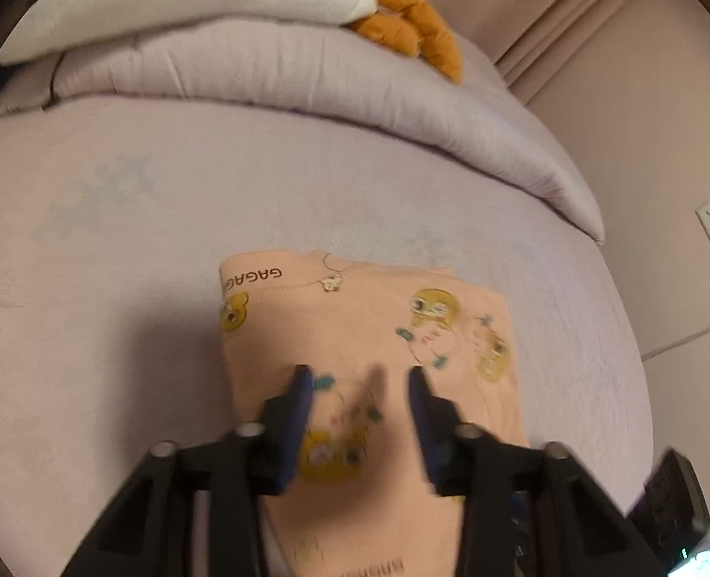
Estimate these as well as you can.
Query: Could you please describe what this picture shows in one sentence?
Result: A black two-fingered gripper is held above a folded peach cloth item with cartoon prints, which lies on a pale, soft surface.
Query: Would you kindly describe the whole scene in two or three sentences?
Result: A folded peach fabric item printed with yellow and white cartoon characters lies on a pale, padded surface with a raised, cushioned edge. Black gripper fingers reach in from the bottom of the view. Behind the surface are a plain light wall, some pinkish drapery and part of an orange plush-looking object.
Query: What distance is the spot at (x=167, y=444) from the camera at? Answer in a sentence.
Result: The depth of the spot at (x=167, y=444) is 6.5 cm.
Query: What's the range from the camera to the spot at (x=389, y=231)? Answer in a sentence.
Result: Along the camera's viewing axis, the spot at (x=389, y=231) is 22.5 cm out.
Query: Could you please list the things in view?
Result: Peach printed cloth, pale padded surface, black gripper, orange plush-looking object, pinkish drapery, wall.
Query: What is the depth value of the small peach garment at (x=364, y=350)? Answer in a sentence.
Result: The camera is separated from the small peach garment at (x=364, y=350) by 14.3 cm.
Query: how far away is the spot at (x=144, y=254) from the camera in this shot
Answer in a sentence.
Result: The spot at (x=144, y=254) is at a depth of 13.3 cm.
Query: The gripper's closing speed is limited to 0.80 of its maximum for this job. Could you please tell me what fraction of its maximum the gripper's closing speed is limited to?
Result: The closing speed is limited to 0.80 of its maximum.
